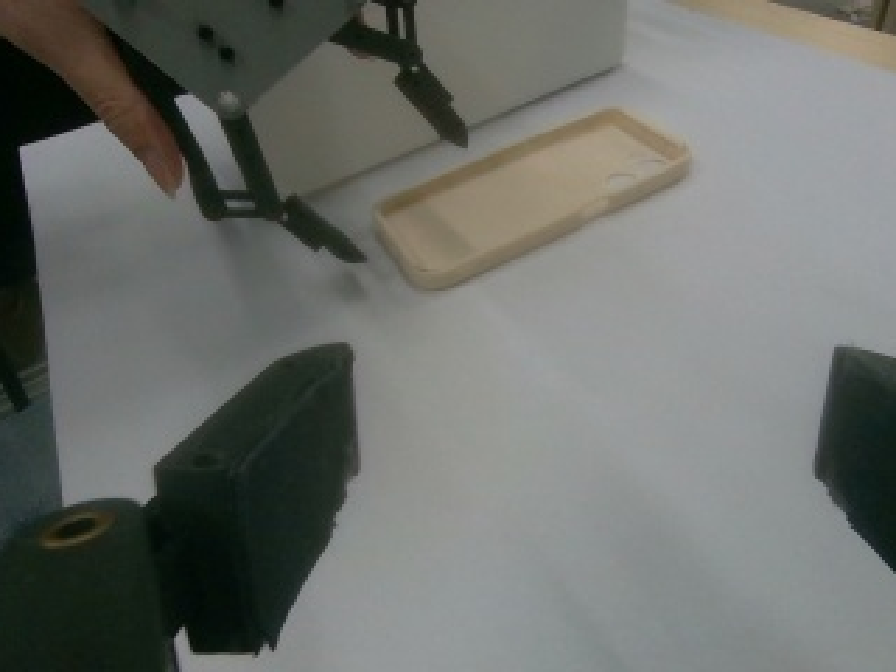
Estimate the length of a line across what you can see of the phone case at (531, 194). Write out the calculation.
Actual size ~ 17.6 cm
Edge pixels: (391, 254), (669, 135)
Size in pixels = sqrt((669 - 391)**2 + (254 - 135)**2) = 302 px
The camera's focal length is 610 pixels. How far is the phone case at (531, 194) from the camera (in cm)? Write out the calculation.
Distance = focal length * actual size / size in pixels = 610 * 17.6 / 302 = 35.5 cm
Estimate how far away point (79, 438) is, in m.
0.26
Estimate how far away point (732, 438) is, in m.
0.22
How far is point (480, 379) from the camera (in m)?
0.26
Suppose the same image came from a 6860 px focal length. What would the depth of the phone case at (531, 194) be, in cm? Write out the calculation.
Distance = focal length * actual size / size in pixels = 6860 * 17.6 / 302 = 399.8 cm
